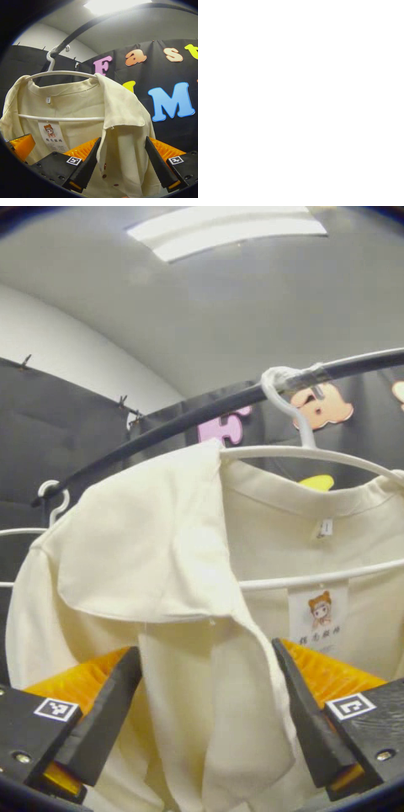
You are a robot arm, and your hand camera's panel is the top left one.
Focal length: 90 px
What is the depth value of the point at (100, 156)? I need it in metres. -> 0.097 m.
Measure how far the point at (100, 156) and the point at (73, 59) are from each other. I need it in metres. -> 1.586 m.
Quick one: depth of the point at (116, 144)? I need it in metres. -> 0.116 m.
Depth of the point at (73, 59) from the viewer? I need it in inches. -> 53.2 in.
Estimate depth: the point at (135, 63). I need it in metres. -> 0.723 m.
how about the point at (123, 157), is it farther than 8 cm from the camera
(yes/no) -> Yes.
